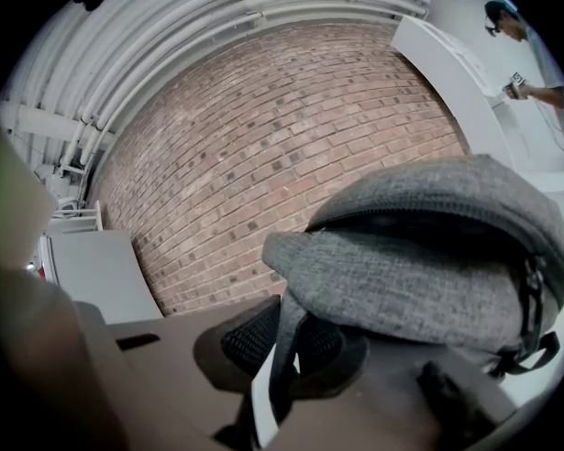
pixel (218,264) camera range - 60cm
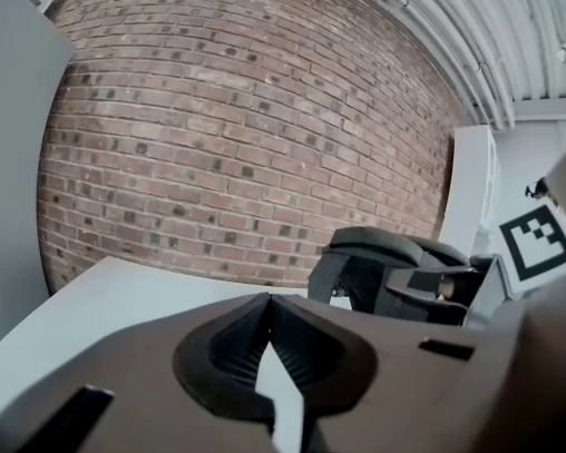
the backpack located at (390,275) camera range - 18cm
